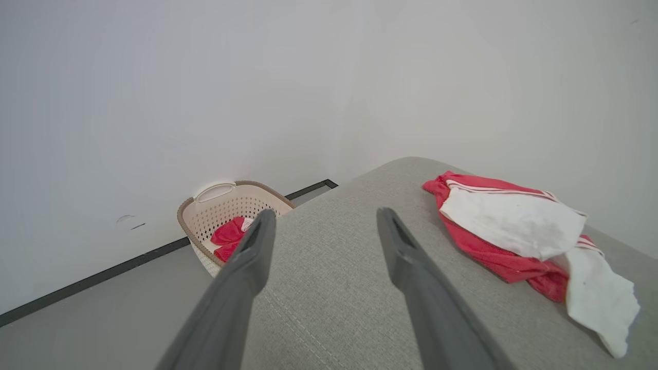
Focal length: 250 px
1. How far is the spot at (318, 74) from me, looking through this camera, in centimeters? No need to be exact.
80
2. How much more distant than the spot at (577, 56) is the spot at (413, 49), in centimeters? No need to be exact.
22
3. whats closer to the camera the spot at (80, 109) or the spot at (235, 298)
spot at (235, 298)
4. Find which of the spot at (335, 103) and the spot at (255, 231) lies farther from the camera.
spot at (335, 103)
5. Between the spot at (235, 298) and the spot at (80, 109), how far is it, in centimeters? No need to be exact.
61
6. Estimate, in the real 3D scene, the distance from the spot at (413, 49) to the spot at (577, 56). Give it in centimeters. No need to be exact.
36
